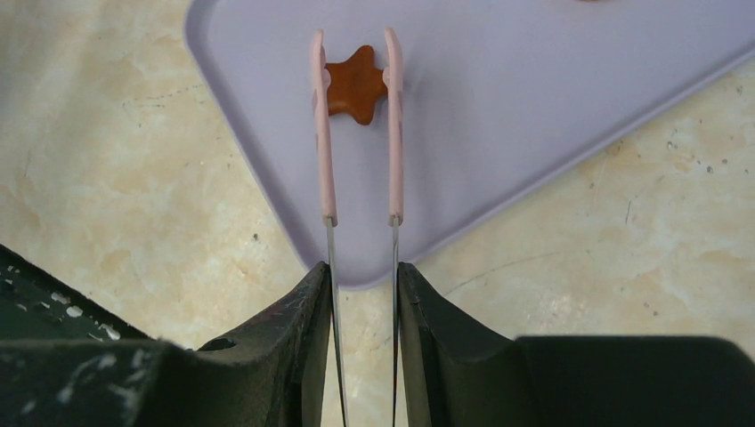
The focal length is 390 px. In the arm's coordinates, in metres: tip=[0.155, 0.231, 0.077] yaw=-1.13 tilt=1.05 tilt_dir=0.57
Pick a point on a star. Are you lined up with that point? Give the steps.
Star: pixel (357, 88)
Where the gripper would land if it went straight down: (395, 273)
Error right in the picture: about -0.018 m
Error up in the picture: about 0.101 m
Picture right, in the arm's axes = (cos(yaw), sin(yaw)) = (cos(-1.13), sin(-1.13)) = (0.427, -0.904)
Picture up, in the arm's axes = (-sin(yaw), cos(yaw)) = (0.904, 0.427)
Move = error right * picture right + error up * picture up = -0.018 * (0.427, -0.904) + 0.101 * (0.904, 0.427) = (0.084, 0.059) m
Target = tip + move = (0.155, 0.231) + (0.084, 0.059) = (0.239, 0.290) m
Length of the move = sqrt(0.084^2 + 0.059^2) = 0.103 m
Lined up (within 0.02 m)? 0.103 >= 0.02, so no
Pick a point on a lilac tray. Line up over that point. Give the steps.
Lilac tray: pixel (539, 76)
Where the gripper would land if it went straight down: (395, 273)
Error right in the picture: about 0.080 m
Error up in the picture: about 0.105 m
Picture right, in the arm's axes = (cos(yaw), sin(yaw)) = (cos(-1.13), sin(-1.13)) = (0.427, -0.904)
Picture up, in the arm's axes = (-sin(yaw), cos(yaw)) = (0.904, 0.427)
Move = error right * picture right + error up * picture up = 0.080 * (0.427, -0.904) + 0.105 * (0.904, 0.427) = (0.129, -0.027) m
Target = tip + move = (0.155, 0.231) + (0.129, -0.027) = (0.284, 0.204) m
Length of the move = sqrt(0.129^2 + (-0.027)^2) = 0.132 m
Already lined up (within 0.02 m)? 0.132 >= 0.02, so no
